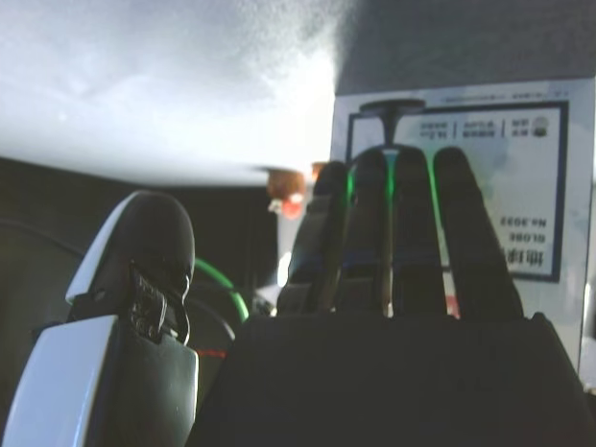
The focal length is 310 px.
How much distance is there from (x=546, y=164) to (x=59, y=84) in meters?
0.329

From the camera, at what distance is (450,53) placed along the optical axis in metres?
0.149

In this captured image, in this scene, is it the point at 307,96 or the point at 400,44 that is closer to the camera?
the point at 400,44

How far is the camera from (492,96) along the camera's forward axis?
0.553 feet

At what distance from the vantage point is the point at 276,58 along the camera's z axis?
6.84 inches

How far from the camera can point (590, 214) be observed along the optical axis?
147mm

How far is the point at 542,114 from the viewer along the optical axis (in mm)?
158

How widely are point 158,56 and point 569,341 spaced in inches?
10.62

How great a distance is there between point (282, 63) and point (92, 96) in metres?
0.178

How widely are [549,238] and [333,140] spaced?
135 mm

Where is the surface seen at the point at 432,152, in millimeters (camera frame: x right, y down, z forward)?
(79, -42, 180)

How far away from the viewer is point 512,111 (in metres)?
0.164

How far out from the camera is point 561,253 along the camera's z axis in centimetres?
15.0

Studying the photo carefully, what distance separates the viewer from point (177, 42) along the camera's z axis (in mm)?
169

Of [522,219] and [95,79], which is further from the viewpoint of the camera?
[95,79]

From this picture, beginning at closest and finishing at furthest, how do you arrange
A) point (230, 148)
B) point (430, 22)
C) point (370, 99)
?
point (430, 22)
point (370, 99)
point (230, 148)

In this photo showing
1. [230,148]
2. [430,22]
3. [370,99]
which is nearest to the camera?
[430,22]

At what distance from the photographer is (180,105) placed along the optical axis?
0.841 ft

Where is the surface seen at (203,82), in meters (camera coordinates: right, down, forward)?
(-0.062, -0.094, 0.213)

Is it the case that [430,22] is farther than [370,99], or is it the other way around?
[370,99]

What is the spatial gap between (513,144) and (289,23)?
131 millimetres

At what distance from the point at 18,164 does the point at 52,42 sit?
0.623 meters

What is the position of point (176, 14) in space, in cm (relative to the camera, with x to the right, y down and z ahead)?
(-5.6, -9.6, 14.7)
